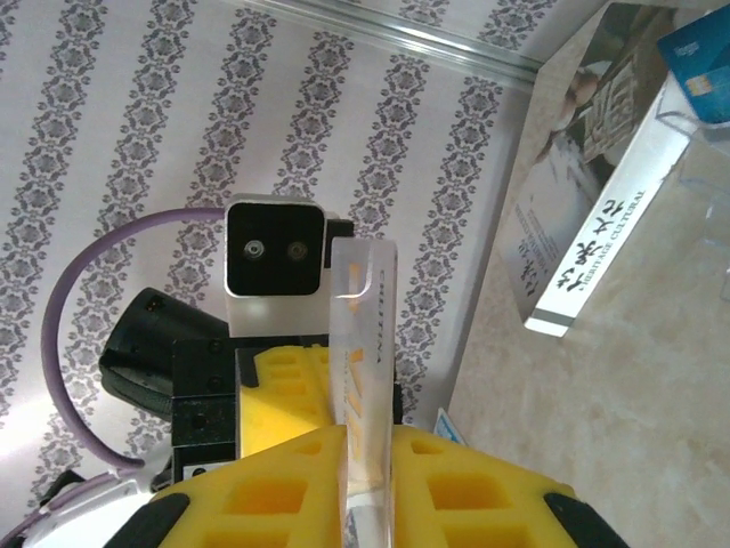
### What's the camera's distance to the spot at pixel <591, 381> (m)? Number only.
0.367

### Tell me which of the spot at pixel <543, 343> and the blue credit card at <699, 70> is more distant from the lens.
spot at pixel <543, 343>

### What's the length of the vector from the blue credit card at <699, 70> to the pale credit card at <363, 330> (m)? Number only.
0.203

